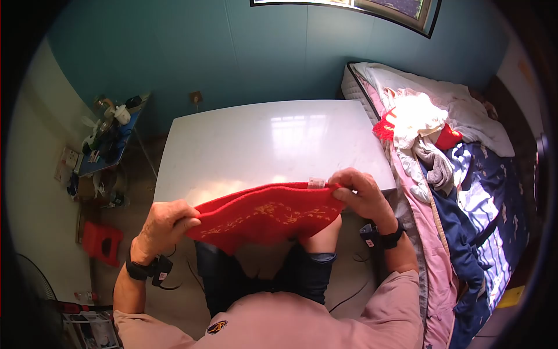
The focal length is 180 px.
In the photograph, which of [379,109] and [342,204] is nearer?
[342,204]

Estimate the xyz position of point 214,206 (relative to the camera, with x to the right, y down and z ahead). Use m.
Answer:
(-0.102, 0.048, 0.283)

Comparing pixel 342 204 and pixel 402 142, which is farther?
pixel 402 142

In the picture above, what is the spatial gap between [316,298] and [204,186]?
1.784 ft

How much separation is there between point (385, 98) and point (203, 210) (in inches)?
32.35

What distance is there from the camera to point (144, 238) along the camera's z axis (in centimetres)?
22.0

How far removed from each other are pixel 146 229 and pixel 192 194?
389mm

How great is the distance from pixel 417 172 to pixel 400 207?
14.9 cm

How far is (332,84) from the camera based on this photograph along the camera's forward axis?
3.319 ft

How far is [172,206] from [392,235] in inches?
15.81

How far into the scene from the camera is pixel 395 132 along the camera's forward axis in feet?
1.817

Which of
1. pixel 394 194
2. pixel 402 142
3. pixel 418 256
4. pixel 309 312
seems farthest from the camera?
pixel 394 194

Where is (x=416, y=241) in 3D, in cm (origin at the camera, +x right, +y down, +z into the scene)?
(49.6, 22.5, 45.0)

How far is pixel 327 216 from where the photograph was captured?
0.346 m

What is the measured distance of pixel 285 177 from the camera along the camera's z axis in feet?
2.020

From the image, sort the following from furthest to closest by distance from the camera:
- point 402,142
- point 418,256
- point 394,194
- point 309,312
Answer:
point 394,194 → point 402,142 → point 418,256 → point 309,312

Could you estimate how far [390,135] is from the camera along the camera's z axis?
571mm

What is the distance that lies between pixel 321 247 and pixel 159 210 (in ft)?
1.441

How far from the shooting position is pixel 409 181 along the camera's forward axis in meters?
0.510

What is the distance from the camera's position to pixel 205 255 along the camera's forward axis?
1.614 ft

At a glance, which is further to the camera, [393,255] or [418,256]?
[418,256]

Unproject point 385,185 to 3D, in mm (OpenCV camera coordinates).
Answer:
(414, 30, 580)

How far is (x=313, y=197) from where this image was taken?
289 millimetres
